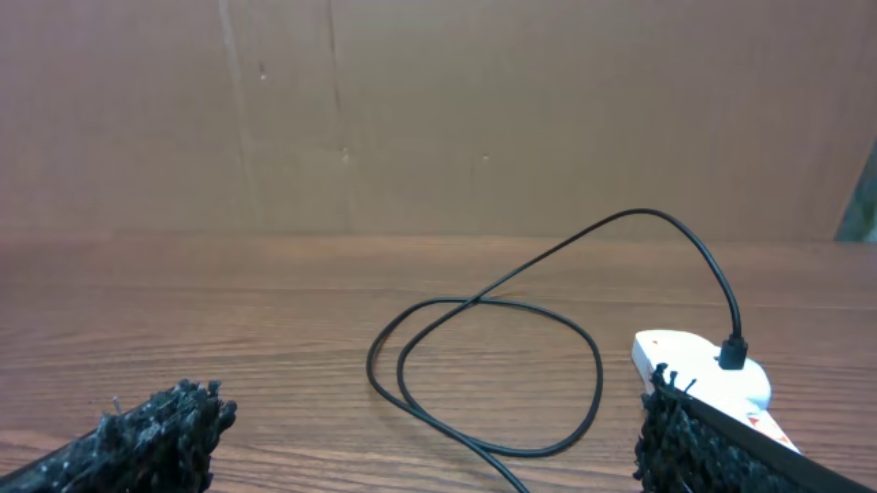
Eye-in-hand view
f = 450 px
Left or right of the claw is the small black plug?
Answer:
Right
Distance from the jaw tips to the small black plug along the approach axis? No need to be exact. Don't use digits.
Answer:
Sixteen centimetres
